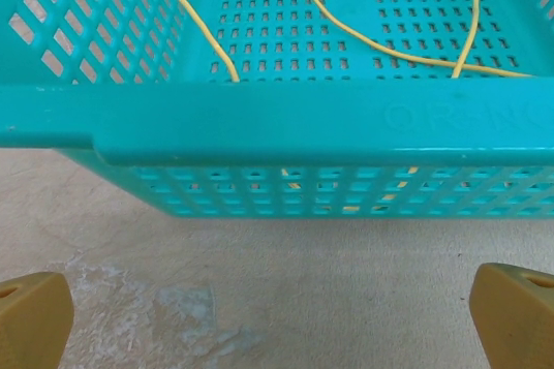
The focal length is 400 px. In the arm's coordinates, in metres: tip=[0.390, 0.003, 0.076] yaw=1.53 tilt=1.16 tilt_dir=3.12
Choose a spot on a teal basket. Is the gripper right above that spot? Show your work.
Teal basket: at (71, 55)
Going straight down, the gripper lands at: (276, 348)
Offset right in the image ≈ -0.066 m
Offset up in the image ≈ 0.076 m
Image right, in the arm's axes = (cos(yaw), sin(yaw)) = (cos(1.53), sin(1.53)) = (0.041, 0.999)
Image up, in the arm's axes = (-sin(yaw), cos(yaw)) = (-0.999, 0.041)
Move = offset right × image right + offset up × image up = -0.066 × (0.041, 0.999) + 0.076 × (-0.999, 0.041) = (-0.079, -0.063) m
Target = tip + move = (0.390, 0.003) + (-0.079, -0.063) = (0.311, -0.060) m
Length of the move = √((-0.079)² + (-0.063)²) = 0.101 m
Lined up (within 0.02 m)? 0.101 ≥ 0.02, so no
